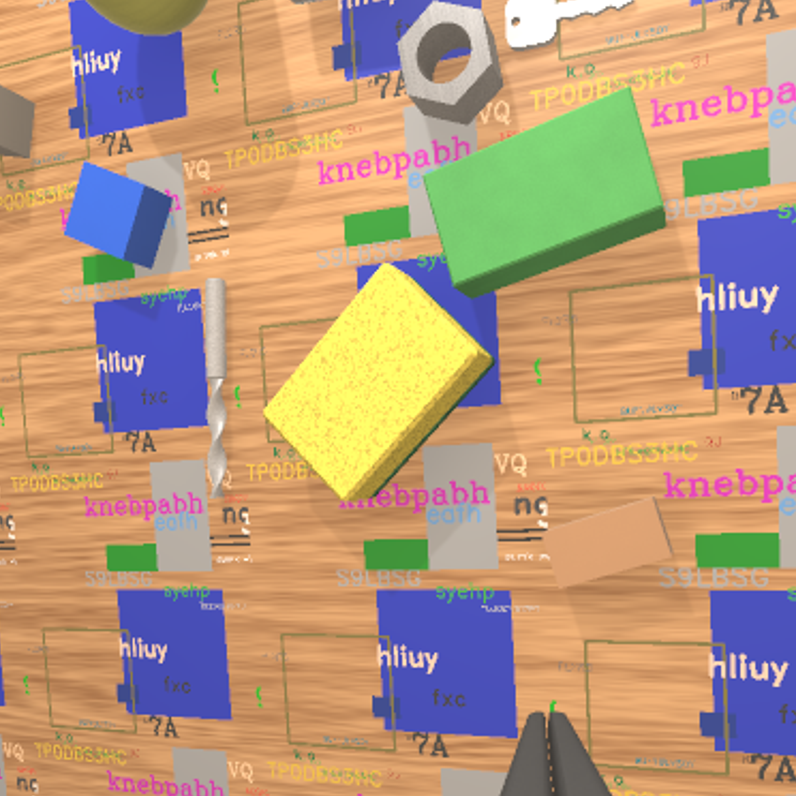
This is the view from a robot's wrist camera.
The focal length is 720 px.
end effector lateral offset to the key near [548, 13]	Right by 16 millimeters.
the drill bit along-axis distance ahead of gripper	243 millimeters.
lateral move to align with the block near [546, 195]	Right by 13 millimeters.
